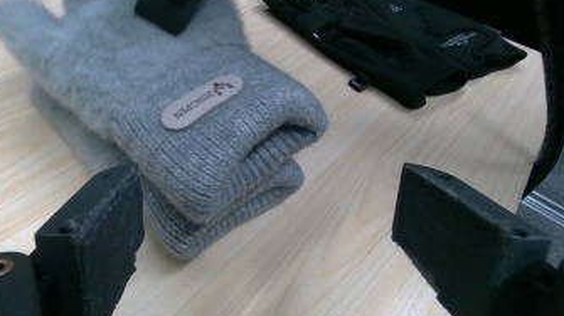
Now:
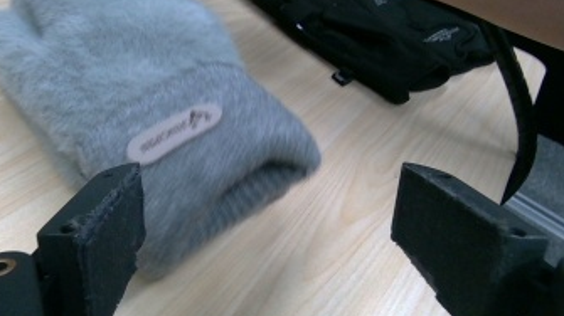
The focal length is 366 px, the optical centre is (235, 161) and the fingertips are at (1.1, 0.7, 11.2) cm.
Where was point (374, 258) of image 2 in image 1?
[391, 255]
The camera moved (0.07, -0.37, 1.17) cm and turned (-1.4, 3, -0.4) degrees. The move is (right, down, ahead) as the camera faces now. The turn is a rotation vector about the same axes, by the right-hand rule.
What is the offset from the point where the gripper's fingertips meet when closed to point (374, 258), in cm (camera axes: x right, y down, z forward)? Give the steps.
Match in image 1: (391, 255)
Lens distortion: small
With the camera's turn undone = (391, 255) rotated by (1.4, -3, 0.4) degrees = (367, 245)
Parallax in y = 245 - 258 = -13 px
Pixels from centre = 245 - 161 = 84 px
Depth = (focal length * move down - pixels from centre * move ahead) / parallax = (366 * (-0.37) - 84 * 1.17) / (-13) = (-135.42 - 98.28) / (-13) = -233.7 / (-13) = 18.0 cm
Right of the camera = (x - centre x) * depth / focal length = (374 - 235) * 18.0 / 366 = 6.8 cm
Down from the camera = (y - centre y) * depth / focal length = (258 - 161) * 18.0 / 366 = 4.8 cm
From the fingertips = (right, down, depth) - fingertips = (6.8, 4.8, 18.0) - (1.1, 0.7, 11.2) = (5.7, 4.1, 6.8) cm
If I closed now, would that point be between the fingertips? no
